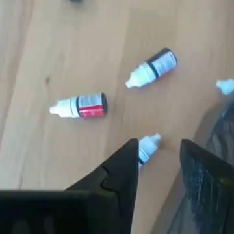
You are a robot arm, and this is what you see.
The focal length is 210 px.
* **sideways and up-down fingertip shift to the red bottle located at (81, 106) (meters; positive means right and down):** -0.059, -0.002
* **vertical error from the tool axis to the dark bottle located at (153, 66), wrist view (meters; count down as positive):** -0.032
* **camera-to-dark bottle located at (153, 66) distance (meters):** 0.179
